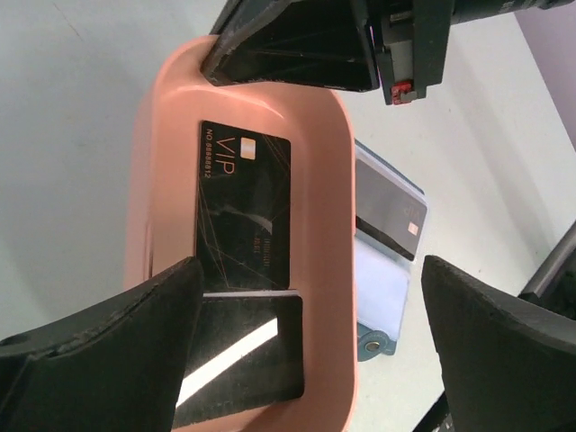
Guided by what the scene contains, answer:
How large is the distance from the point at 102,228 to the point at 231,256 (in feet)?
0.260

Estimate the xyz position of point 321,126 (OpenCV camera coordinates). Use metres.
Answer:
(0.019, -0.049, 0.209)

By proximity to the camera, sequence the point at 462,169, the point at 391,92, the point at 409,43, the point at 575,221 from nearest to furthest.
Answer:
the point at 409,43, the point at 391,92, the point at 462,169, the point at 575,221

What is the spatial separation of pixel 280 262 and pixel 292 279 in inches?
0.47

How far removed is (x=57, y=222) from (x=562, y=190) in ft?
2.067

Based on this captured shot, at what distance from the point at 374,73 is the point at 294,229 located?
9.3 centimetres

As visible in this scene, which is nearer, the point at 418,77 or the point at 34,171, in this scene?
the point at 418,77

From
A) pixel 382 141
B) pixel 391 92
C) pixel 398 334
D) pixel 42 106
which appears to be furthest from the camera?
pixel 382 141

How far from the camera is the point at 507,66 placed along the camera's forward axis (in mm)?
541

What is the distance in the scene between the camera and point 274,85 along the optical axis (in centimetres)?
20.5

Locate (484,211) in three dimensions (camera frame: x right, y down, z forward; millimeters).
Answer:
(223, -6, 421)

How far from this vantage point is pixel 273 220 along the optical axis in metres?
0.209

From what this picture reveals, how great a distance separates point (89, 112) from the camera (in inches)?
9.11

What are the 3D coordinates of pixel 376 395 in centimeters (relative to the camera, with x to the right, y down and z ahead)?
(6.8, 13.7, 28.8)

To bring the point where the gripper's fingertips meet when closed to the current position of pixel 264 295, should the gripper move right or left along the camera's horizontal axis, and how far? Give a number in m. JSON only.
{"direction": "left", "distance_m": 0.021}

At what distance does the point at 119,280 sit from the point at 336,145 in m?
0.139

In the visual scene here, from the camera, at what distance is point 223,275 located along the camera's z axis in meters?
0.192

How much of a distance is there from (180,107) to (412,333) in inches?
10.08

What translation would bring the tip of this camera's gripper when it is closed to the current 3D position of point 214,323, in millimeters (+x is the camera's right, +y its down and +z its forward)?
(-44, 32, 36)

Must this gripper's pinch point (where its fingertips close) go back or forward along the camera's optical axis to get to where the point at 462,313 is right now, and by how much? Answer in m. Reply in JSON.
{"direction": "back", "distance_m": 0.044}

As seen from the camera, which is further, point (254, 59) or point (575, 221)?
point (575, 221)

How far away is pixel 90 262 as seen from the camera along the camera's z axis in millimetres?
213

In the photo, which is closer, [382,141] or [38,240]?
[38,240]

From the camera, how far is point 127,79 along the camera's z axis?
0.811 feet

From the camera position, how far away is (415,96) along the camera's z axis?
0.152m

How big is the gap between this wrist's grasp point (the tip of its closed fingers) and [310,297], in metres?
0.065

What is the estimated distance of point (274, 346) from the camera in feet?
0.649
